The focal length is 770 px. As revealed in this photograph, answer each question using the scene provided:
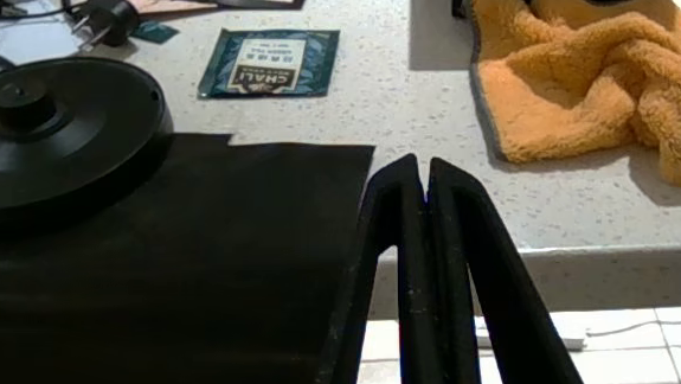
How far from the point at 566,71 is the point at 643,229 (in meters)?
0.100

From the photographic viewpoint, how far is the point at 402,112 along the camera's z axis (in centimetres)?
40.9

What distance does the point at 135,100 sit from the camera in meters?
0.401

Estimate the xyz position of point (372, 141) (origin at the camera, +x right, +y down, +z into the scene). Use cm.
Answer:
(1.6, -2.6, 38.9)

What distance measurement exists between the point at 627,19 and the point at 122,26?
295 mm

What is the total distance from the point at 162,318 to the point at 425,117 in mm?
171

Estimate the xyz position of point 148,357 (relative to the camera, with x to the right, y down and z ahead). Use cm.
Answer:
(-8.2, 7.1, 32.9)

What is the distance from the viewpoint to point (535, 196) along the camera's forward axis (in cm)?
34.7

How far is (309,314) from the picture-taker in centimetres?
31.7

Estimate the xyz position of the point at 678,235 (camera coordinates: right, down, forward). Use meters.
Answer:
(0.143, 0.018, 0.321)

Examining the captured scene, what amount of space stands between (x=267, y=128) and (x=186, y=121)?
46 millimetres

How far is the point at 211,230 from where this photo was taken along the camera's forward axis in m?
0.341

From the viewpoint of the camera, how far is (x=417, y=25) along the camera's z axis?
0.486 metres

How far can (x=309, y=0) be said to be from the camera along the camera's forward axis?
52.2 cm

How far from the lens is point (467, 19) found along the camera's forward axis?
1.597 feet

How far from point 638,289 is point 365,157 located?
0.139 meters

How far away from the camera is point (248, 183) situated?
36.5 centimetres

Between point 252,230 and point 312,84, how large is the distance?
123 millimetres
